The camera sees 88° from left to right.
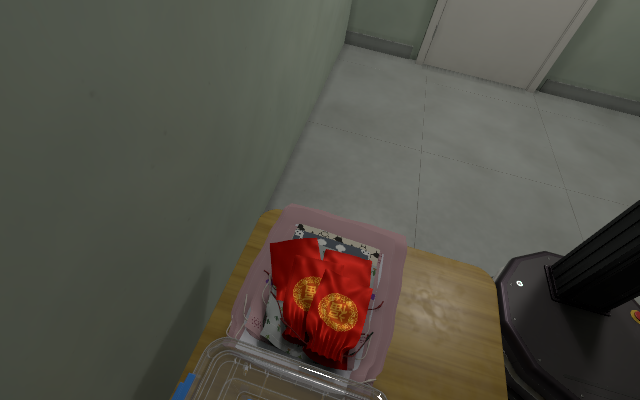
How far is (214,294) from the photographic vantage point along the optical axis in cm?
107.0

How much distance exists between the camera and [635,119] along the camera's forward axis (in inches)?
95.53

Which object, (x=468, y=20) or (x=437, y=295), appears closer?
(x=437, y=295)

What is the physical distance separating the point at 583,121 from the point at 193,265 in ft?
8.839

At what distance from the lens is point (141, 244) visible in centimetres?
57.4

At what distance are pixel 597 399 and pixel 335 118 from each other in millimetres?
1603

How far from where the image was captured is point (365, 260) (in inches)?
30.81

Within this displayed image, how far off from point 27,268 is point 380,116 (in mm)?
1891

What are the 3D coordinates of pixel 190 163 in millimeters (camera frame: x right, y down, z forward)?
(-259, -73, 668)

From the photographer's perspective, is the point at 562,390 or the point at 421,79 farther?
the point at 421,79

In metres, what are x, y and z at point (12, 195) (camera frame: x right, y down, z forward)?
(-0.301, -0.004, 0.326)

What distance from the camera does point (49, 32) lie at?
318mm

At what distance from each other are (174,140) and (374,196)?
1133mm

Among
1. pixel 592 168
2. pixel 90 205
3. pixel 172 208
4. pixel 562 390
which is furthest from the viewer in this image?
pixel 592 168

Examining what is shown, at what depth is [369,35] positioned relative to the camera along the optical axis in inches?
99.33

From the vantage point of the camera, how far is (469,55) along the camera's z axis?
7.926ft

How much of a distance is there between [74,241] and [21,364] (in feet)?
0.492

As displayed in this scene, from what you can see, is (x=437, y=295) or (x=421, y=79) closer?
(x=437, y=295)

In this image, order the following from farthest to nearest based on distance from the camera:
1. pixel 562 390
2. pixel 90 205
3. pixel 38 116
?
pixel 562 390, pixel 90 205, pixel 38 116

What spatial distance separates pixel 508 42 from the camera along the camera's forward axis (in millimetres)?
2295

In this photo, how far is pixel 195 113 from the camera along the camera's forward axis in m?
0.633

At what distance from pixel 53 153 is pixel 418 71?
2.506 meters

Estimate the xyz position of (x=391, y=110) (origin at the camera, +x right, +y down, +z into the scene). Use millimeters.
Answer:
(447, -559, 2085)
